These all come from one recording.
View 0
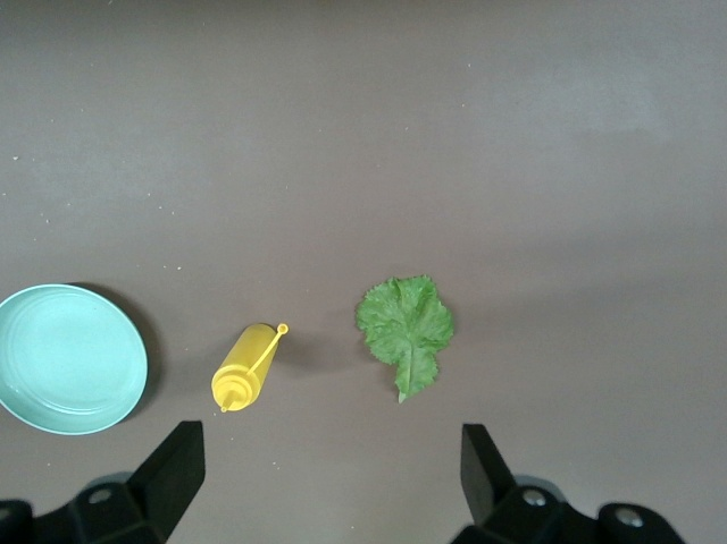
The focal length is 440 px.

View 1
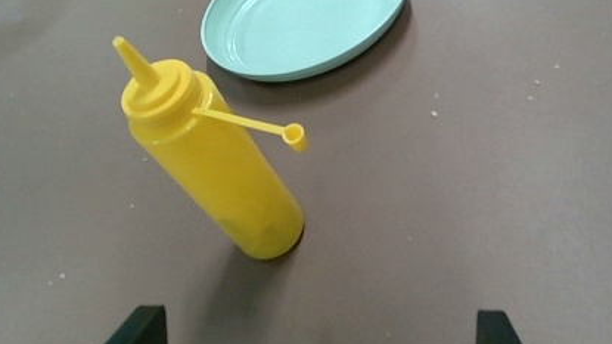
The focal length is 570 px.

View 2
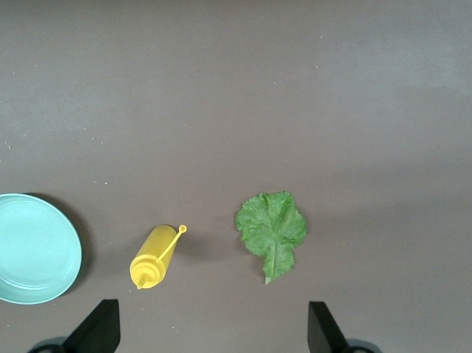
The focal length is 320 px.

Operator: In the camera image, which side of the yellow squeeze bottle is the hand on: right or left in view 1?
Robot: right
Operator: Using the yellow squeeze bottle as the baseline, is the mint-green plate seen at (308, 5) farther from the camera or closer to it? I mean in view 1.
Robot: farther
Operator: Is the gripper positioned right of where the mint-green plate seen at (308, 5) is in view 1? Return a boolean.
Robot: true
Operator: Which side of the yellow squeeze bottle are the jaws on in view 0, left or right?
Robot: right
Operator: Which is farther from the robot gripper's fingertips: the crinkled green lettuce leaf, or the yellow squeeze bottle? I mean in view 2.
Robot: the crinkled green lettuce leaf
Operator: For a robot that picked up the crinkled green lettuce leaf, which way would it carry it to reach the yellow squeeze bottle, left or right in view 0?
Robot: left
